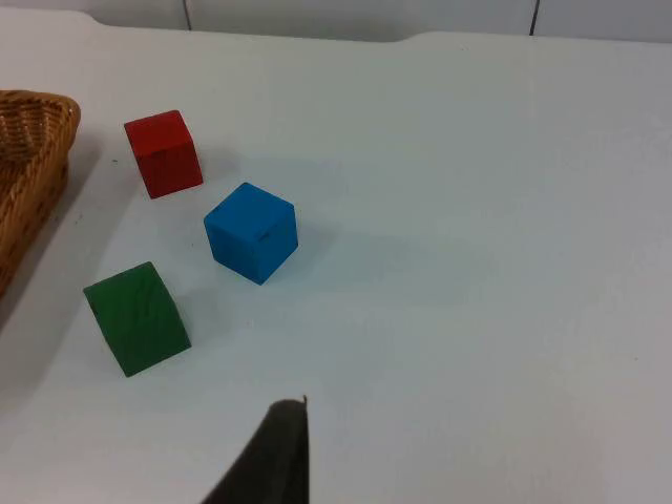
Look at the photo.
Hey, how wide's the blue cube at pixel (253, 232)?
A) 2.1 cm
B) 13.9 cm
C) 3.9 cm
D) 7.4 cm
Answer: D)
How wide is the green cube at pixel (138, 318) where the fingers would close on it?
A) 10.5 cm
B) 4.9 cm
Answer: B)
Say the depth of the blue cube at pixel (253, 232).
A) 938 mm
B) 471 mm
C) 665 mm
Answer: B)
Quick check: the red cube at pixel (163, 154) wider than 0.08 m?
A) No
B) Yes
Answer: A)
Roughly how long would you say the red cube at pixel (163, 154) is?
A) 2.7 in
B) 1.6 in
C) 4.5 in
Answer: A)
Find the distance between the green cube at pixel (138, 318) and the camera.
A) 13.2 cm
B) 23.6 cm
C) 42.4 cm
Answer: C)
